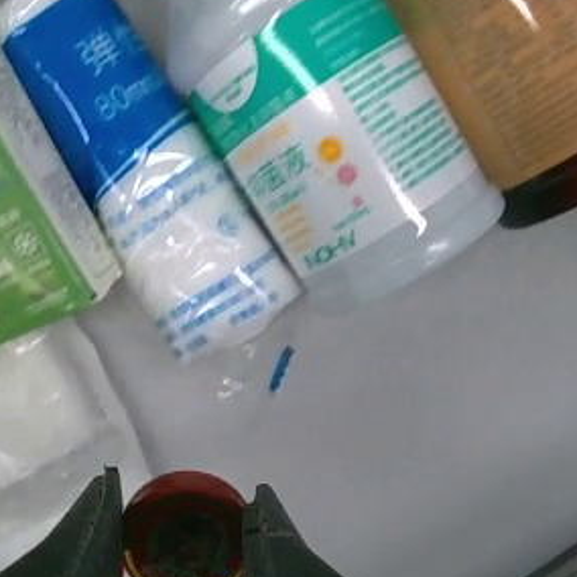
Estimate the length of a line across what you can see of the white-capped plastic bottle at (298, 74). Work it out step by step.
True size: about 4.2 cm
Edges: (204, 126), (396, 21)
Size in the image = sqrt((396 - 204)^2 + (126 - 21)^2) = 219 px
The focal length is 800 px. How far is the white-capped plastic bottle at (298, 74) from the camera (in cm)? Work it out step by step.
Distance from the camera = focal length * true size / size in the image = 800 * 4.2 / 219 = 15.3 cm
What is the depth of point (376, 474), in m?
0.206
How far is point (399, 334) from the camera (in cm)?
20.0
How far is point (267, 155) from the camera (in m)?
0.155
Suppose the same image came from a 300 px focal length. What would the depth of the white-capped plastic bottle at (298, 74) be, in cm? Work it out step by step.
Distance from the camera = focal length * true size / size in the image = 300 * 4.2 / 219 = 5.8 cm
